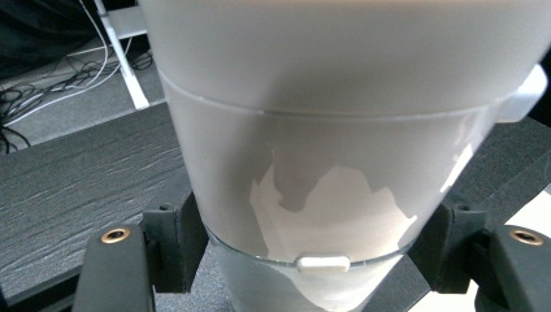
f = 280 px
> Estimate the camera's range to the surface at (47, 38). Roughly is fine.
I'd say 65 in.
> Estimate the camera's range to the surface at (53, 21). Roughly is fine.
I'd say 64 in.
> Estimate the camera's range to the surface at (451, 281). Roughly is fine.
I'd say 3 in.
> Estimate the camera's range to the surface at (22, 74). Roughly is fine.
I'd say 66 in.
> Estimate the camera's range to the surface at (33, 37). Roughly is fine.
I'd say 63 in.
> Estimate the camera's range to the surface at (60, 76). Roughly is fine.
I'd say 71 in.
